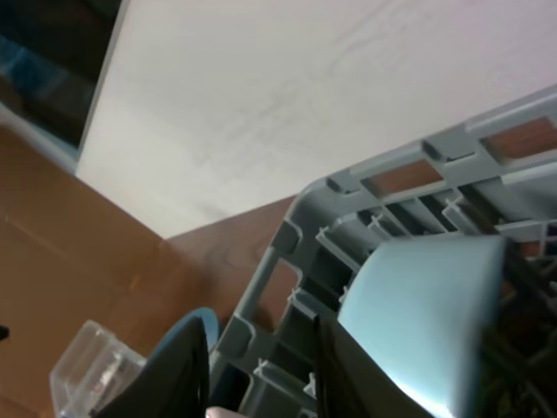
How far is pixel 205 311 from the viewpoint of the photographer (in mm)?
480

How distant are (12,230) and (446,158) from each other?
45.24 inches

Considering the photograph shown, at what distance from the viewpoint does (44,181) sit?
1077 mm

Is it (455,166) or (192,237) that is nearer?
(455,166)

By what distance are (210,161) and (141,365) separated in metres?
0.353

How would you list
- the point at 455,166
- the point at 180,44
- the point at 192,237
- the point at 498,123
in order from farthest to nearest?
1. the point at 192,237
2. the point at 180,44
3. the point at 455,166
4. the point at 498,123

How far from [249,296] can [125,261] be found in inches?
39.36

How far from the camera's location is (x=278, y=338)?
307mm

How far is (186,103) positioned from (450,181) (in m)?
0.419

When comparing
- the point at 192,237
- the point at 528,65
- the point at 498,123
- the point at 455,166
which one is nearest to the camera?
the point at 498,123

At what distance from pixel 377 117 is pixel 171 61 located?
28.1 centimetres

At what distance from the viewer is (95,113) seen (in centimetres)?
73.8

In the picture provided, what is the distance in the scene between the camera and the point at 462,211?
0.668ft

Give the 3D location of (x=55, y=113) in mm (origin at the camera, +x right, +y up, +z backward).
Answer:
(-569, 244, -933)

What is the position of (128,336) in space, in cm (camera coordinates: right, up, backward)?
(-34.8, -29.6, -86.4)

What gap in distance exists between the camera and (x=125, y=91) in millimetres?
618

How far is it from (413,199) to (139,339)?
694 millimetres

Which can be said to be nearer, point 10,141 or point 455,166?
point 455,166

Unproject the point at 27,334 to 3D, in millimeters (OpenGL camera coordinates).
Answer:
(-694, -349, -1004)

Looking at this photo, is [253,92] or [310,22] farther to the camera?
[253,92]

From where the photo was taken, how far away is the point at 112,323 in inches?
42.50

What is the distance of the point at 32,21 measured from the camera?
2.213 feet

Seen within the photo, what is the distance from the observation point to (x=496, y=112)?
0.687ft
